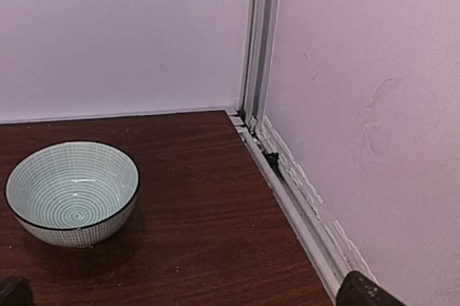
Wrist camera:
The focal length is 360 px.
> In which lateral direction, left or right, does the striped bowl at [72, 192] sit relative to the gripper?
With respect to the fingers, the striped bowl at [72, 192] is located on the left.
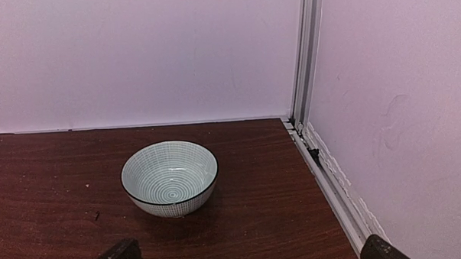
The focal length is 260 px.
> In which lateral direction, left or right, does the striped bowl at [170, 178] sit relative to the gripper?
With respect to the fingers, the striped bowl at [170, 178] is located on the left.
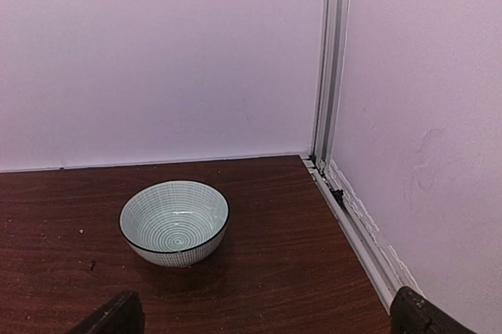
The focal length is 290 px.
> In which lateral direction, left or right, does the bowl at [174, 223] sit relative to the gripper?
With respect to the fingers, the bowl at [174, 223] is located on the left.
